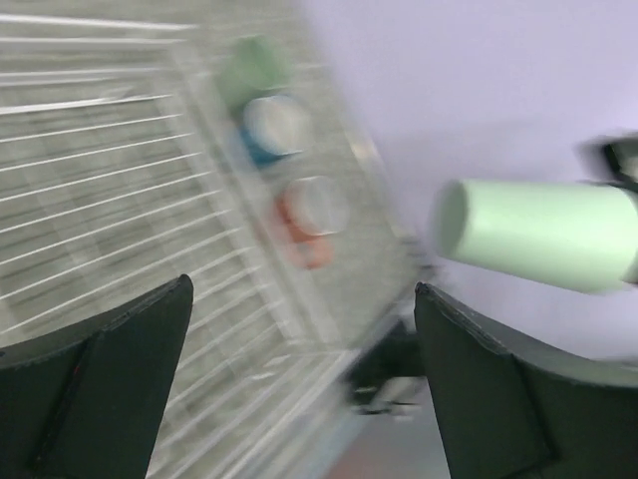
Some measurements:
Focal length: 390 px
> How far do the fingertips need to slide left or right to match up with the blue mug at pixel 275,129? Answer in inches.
Left by 2.1 in.
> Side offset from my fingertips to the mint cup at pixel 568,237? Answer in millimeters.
Right by 182 mm.
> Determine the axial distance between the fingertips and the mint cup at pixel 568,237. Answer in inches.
About 3.8 in.
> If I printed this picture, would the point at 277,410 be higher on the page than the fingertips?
No.
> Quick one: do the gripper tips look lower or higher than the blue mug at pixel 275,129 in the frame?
Lower.
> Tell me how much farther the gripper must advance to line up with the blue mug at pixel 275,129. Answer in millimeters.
About 361 mm.
